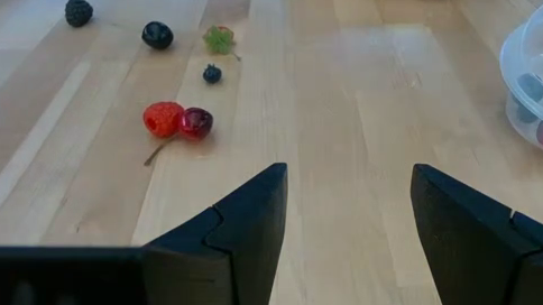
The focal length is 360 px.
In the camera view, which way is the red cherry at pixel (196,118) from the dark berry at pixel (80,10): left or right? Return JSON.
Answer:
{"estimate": "right"}
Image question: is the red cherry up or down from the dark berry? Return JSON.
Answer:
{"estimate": "down"}
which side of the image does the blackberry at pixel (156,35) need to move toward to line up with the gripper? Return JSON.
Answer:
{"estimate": "right"}
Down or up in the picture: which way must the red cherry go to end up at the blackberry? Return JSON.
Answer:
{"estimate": "up"}
